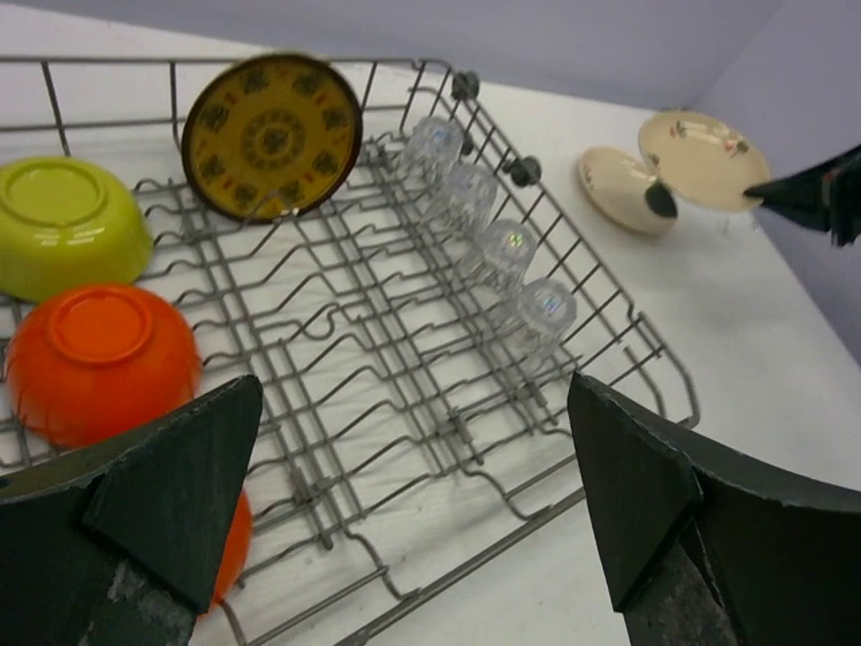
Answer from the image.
If something struck the lime-yellow bowl at (73, 228) on its left as seen in the photo, would the lime-yellow bowl at (73, 228) move toward the edge or the middle of the frame? Answer: the middle
Moving the lime-yellow bowl at (73, 228) the least distance sideways to touch a side border, which border, right or left, would it touch? Answer: left
